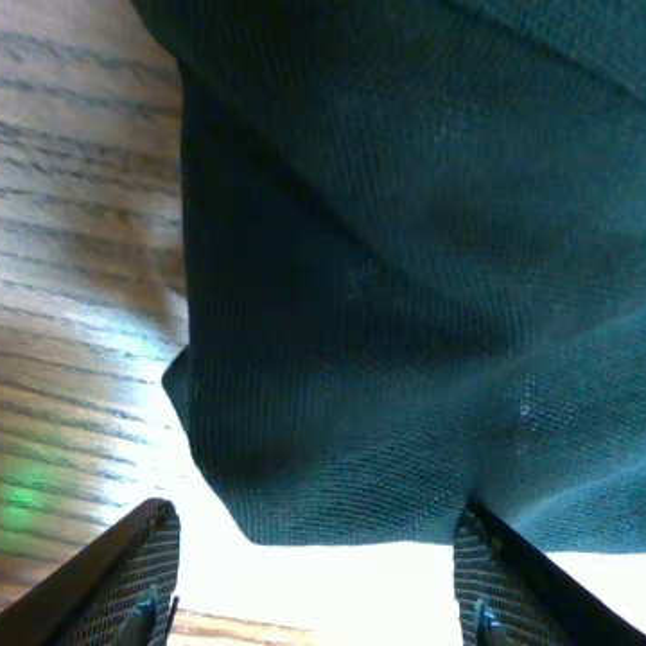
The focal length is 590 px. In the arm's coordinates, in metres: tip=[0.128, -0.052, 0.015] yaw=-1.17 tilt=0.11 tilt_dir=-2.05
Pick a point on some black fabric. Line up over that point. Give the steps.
Black fabric: pixel (541, 221)
Spot straight below the gripper: (316, 527)
Error right in the image ~ 0.033 m
Error up in the image ~ 0.048 m
Image right, in the arm's axes = (cos(yaw), sin(yaw)) = (cos(-1.17), sin(-1.17)) = (0.390, -0.921)
Image up, in the arm's axes = (-sin(yaw), cos(yaw)) = (0.921, 0.390)
Move = error right * image right + error up * image up = 0.033 * (0.390, -0.921) + 0.048 * (0.921, 0.390) = (0.057, -0.012) m
Target = tip + move = (0.128, -0.052) + (0.057, -0.012) = (0.185, -0.064) m
Length of the move = sqrt(0.057**2 + (-0.012)**2) = 0.058 m
Already lined up (within 0.02 m)? 0.058 >= 0.02, so no
